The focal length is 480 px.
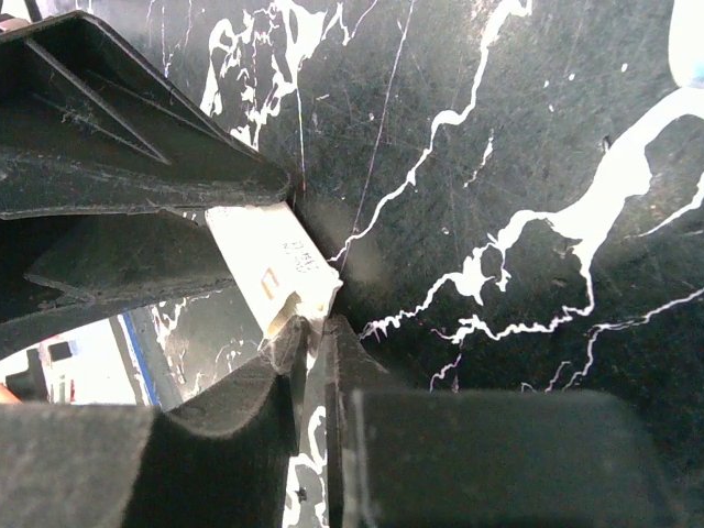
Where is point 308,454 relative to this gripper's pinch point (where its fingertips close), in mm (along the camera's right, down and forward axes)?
(-5, 56, 37)

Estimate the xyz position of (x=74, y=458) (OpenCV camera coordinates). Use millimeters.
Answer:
(-19, 13, 31)

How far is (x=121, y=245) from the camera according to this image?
0.534ft

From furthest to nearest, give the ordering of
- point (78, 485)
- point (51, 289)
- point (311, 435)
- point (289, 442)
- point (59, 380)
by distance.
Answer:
point (59, 380)
point (311, 435)
point (51, 289)
point (289, 442)
point (78, 485)

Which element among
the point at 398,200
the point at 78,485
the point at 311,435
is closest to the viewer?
the point at 78,485

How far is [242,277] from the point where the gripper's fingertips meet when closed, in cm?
2.9

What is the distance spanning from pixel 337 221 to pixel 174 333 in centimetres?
18.8

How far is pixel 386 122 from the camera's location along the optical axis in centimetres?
12.2

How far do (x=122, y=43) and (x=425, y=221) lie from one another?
105 millimetres

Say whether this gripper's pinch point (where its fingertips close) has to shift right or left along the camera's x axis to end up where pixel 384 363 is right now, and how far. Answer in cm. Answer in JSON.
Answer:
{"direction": "right", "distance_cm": 2.1}

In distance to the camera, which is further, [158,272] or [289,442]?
[158,272]

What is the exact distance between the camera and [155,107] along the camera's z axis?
0.146m

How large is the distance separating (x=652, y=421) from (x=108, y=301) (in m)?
0.148

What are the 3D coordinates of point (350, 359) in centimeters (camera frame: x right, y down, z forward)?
(0.0, 2.1, 10.3)

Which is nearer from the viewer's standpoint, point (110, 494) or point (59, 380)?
point (110, 494)

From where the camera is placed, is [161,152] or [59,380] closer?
[161,152]

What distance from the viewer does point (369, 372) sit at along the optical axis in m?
0.095

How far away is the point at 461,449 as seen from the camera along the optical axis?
32 millimetres

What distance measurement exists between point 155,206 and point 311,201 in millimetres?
47

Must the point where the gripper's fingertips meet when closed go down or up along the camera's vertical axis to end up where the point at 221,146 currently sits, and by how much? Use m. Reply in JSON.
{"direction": "up", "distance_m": 0.055}

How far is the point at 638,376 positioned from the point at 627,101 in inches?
1.88

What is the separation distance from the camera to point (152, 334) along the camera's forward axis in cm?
33.4

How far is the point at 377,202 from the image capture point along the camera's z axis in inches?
5.10

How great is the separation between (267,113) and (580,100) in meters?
0.107

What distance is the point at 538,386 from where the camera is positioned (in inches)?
4.01

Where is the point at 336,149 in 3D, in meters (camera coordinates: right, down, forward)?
(-0.005, -0.033, 0.139)

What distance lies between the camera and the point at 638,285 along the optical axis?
0.273ft
